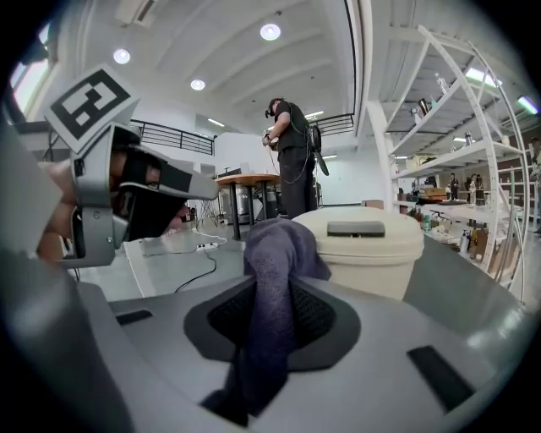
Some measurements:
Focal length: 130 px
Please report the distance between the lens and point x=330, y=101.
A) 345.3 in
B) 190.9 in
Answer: B
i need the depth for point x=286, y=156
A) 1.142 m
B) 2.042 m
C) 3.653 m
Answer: A
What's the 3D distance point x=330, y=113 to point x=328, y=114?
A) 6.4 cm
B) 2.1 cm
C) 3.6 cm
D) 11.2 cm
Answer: D
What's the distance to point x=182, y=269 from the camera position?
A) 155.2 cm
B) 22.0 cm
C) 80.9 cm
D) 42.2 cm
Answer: C
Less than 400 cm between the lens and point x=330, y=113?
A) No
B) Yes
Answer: A
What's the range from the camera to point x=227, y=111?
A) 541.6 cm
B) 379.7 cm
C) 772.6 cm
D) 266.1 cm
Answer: A
